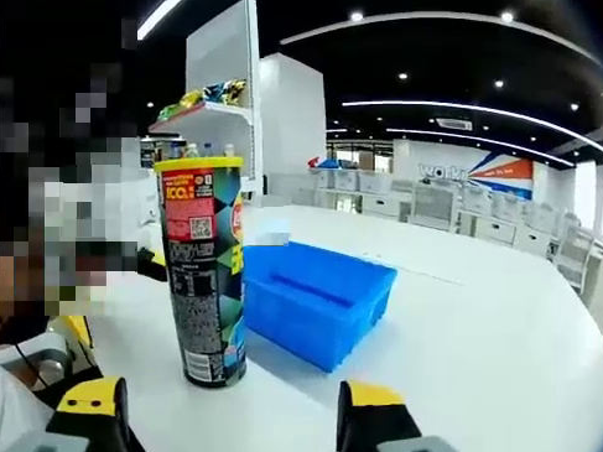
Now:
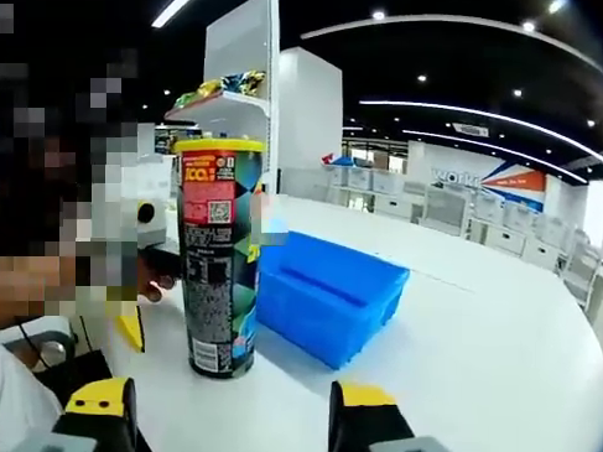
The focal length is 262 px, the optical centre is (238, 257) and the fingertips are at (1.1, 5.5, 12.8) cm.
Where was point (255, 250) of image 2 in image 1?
[239, 262]
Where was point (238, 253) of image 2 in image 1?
[222, 265]
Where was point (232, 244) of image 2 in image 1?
[215, 258]
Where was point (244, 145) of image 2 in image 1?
[221, 162]
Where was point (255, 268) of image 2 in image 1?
[240, 279]
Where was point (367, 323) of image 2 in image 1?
[355, 325]
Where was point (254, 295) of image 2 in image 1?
[241, 305]
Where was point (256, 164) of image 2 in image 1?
[234, 179]
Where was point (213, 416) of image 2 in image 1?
[208, 424]
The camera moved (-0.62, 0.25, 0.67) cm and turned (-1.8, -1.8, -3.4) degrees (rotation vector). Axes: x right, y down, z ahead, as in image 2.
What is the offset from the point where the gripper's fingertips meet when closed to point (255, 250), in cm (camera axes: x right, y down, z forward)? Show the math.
Match in image 1: (239, 262)
Lens distortion: small
Without the rotation = (239, 262) rotated by (1.8, 1.8, 3.4) degrees = (247, 254)
Shift in x = 247 − 255 = -8 px, too small to triangulate
Depth by eye ≈ 20.1 cm
Right of the camera = (x − centre x) × depth / focal length = (255 − 238) × 20.1 / 262 = 1.3 cm
Down from the camera = (y − centre y) × depth / focal length = (250 − 257) × 20.1 / 262 = -0.5 cm
From the fingertips = (right, down, depth) − fingertips = (1.3, -0.5, 20.1) − (1.1, 5.5, 12.8) = (0.2, -6.0, 7.3) cm
Between the fingers? no
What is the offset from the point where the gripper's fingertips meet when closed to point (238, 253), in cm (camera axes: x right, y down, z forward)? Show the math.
Match in image 1: (222, 265)
Lens distortion: small
Without the rotation = (222, 265) rotated by (1.8, 1.8, 3.4) degrees = (230, 256)
Shift in x = 230 − 238 = -8 px, too small to triangulate
Depth by eye ≈ 18.7 cm
Right of the camera = (x − centre x) × depth / focal length = (238 − 238) × 18.7 / 262 = 0.0 cm
Down from the camera = (y − centre y) × depth / focal length = (253 − 257) × 18.7 / 262 = -0.3 cm
From the fingertips = (right, down, depth) − fingertips = (0.0, -0.3, 18.7) − (1.1, 5.5, 12.8) = (-1.1, -5.8, 5.9) cm
Between the fingers? no
